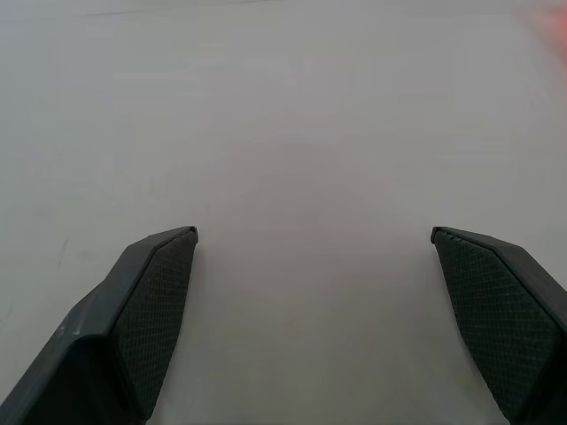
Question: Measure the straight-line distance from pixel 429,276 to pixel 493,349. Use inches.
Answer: The distance is about 1.2 inches.

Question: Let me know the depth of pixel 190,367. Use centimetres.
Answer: Roughly 8.4 centimetres.

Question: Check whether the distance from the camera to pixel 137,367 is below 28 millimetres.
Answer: nope

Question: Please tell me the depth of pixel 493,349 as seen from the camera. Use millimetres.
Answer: Pixel 493,349 sits about 72 millimetres away.

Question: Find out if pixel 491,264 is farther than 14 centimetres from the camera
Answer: nope

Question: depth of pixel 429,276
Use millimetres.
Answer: Roughly 100 millimetres from the viewpoint.

